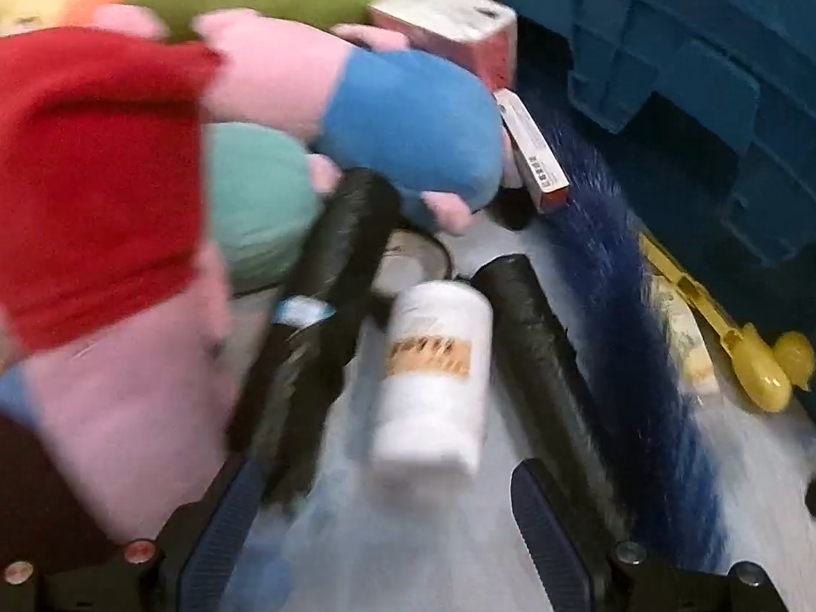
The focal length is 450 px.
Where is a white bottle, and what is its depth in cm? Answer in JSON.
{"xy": [434, 379], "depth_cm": 16.2}
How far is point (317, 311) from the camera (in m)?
0.177
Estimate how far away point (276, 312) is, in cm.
17.8
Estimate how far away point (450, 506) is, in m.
0.179
